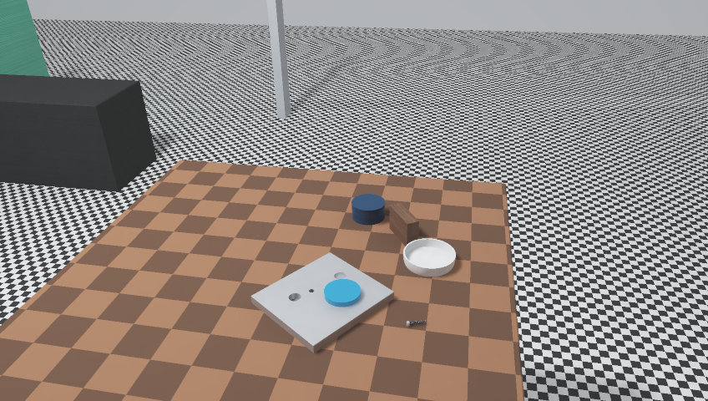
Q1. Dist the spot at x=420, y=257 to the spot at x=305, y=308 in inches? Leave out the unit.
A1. 8.7

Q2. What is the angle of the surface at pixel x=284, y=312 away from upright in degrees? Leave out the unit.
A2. 90

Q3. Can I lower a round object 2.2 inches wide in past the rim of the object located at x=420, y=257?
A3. Yes

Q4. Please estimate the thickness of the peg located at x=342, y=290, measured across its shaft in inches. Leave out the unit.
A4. 2.1

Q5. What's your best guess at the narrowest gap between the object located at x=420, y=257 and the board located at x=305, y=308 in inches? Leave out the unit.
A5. 2.6

